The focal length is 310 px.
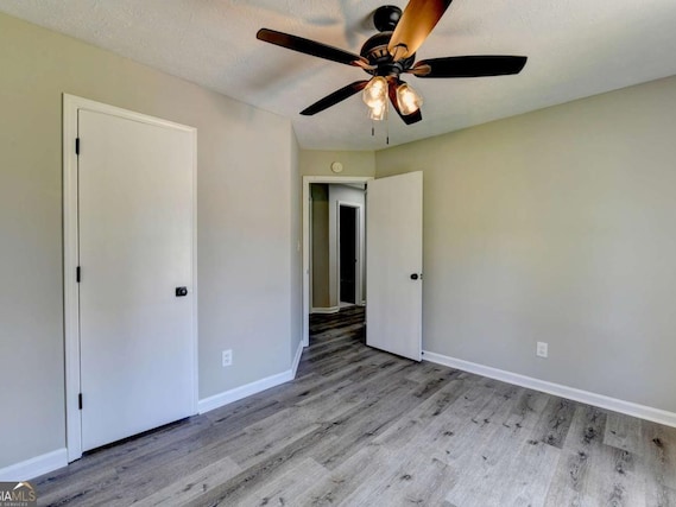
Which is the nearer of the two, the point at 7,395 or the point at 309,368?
the point at 7,395

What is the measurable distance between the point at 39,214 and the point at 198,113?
115cm

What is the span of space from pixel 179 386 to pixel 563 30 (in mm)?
3161

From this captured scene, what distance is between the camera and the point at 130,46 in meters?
1.79

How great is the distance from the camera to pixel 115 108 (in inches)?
73.3

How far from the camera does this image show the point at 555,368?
8.27ft

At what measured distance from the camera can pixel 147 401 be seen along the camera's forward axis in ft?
6.63

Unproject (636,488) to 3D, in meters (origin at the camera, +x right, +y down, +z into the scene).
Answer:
(1.52, 1.20, 1.55)

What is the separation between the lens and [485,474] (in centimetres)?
165

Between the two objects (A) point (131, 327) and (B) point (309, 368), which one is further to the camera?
(B) point (309, 368)

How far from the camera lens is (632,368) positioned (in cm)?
220

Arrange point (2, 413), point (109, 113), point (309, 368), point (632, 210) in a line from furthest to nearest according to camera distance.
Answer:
point (309, 368)
point (632, 210)
point (109, 113)
point (2, 413)

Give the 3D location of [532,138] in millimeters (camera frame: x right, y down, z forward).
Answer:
(1677, -990, 2620)

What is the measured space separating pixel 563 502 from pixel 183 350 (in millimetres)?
2336

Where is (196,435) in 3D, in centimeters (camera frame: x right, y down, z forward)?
(-92, 118, 201)

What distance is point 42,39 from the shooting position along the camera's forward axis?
164cm

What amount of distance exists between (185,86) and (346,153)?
193 centimetres

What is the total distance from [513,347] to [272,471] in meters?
2.23

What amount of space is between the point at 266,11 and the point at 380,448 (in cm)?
247

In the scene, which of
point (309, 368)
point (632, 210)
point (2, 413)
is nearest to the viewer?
point (2, 413)

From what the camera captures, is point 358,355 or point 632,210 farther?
point 358,355

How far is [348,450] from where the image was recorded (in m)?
1.84

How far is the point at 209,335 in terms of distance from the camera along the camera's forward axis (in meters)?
2.31
